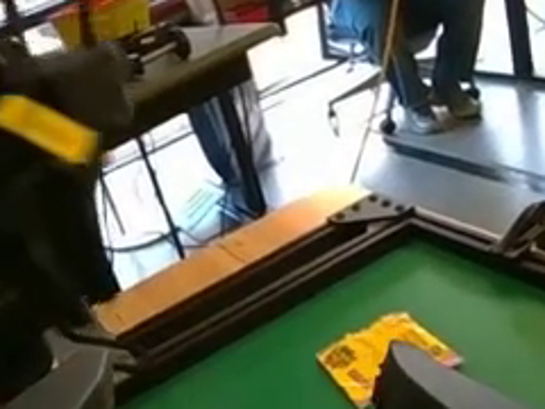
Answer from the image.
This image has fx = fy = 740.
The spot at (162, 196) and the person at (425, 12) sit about 1.29 m from each other.
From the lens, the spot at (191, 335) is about 0.63 m away.
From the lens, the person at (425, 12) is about 3.10 m away.
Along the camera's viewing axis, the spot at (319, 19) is 3.34 m out.
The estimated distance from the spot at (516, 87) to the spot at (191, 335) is 3.11 m.
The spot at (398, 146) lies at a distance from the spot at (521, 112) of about 0.50 m.
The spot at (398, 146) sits 3.22 m from the camera.
